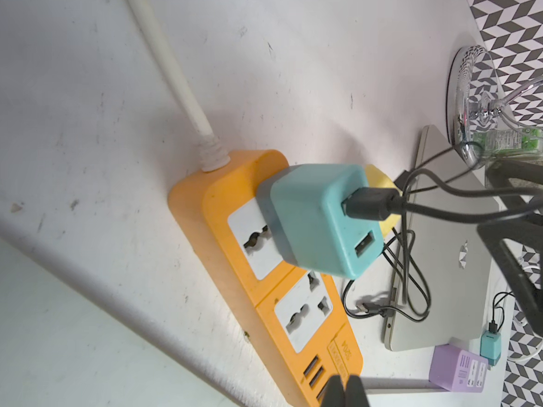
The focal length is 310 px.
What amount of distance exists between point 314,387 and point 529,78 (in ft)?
2.072

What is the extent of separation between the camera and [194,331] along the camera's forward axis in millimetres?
170

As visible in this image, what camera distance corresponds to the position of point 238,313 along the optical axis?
175mm

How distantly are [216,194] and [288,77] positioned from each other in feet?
0.339

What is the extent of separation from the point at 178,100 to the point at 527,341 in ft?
3.182

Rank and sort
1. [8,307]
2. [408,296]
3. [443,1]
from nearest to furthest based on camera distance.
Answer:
[8,307] → [408,296] → [443,1]

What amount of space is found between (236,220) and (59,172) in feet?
0.221

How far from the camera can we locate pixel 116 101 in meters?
0.141

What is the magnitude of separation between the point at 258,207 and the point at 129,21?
92 mm

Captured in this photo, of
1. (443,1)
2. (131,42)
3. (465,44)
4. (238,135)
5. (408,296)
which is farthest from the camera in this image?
(465,44)

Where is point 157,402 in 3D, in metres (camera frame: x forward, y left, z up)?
(0.155, 0.051, -0.086)

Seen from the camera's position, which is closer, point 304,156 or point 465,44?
point 304,156

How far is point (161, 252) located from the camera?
6.17 inches

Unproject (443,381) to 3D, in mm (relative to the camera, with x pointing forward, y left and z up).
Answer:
(359, -215, -209)

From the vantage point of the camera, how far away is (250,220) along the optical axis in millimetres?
148

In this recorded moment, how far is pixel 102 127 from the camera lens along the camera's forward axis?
0.139m

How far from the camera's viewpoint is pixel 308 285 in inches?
7.01

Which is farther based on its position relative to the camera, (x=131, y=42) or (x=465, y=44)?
(x=465, y=44)

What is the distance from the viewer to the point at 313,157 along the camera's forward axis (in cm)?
22.1

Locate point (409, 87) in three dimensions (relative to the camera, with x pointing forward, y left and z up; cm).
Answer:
(30.9, -14.8, 11.5)

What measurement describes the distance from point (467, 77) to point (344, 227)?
0.358 meters

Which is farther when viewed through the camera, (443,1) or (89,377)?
(443,1)

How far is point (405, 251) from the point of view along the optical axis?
0.963 ft
